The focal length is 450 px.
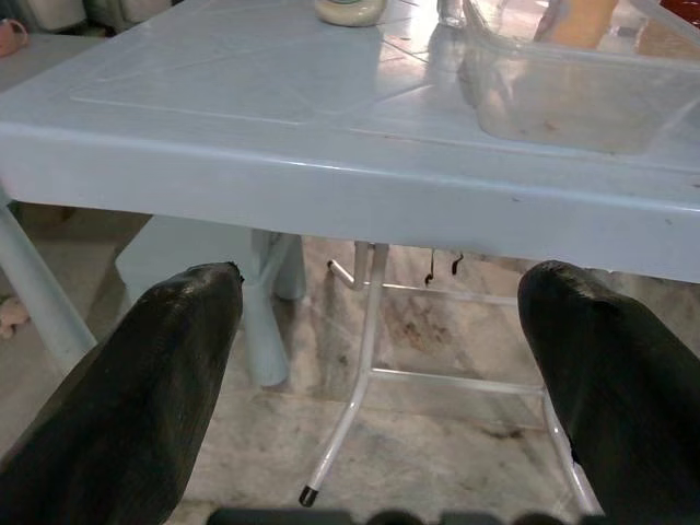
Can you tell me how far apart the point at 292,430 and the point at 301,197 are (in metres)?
0.790

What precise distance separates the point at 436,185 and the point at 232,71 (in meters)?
0.161

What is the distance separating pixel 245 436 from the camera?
2.855ft

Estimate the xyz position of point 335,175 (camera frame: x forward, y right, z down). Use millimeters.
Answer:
(189, -8, -35)

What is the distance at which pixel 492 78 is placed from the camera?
0.685 feet

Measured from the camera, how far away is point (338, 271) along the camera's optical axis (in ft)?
3.892

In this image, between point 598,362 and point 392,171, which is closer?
point 598,362

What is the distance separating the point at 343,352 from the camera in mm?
1019

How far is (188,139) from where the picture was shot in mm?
196

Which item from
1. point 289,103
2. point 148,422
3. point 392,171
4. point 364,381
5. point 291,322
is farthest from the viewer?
point 291,322

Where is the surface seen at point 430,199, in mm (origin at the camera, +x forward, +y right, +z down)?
(188, 32, -24)

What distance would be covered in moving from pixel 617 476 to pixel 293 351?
3.210ft

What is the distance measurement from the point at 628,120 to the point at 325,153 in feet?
0.479

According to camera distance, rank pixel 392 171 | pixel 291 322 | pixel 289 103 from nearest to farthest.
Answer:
1. pixel 392 171
2. pixel 289 103
3. pixel 291 322

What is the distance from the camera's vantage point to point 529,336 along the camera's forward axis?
97mm

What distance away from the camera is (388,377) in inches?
36.71

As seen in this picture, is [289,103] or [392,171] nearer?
[392,171]

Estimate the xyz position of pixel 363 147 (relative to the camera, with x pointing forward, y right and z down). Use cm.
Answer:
(20.4, 0.4, -5.0)

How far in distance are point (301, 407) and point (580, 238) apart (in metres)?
0.823

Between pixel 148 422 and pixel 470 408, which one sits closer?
pixel 148 422

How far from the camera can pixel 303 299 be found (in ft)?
3.705

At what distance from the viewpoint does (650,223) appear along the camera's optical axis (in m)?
0.184
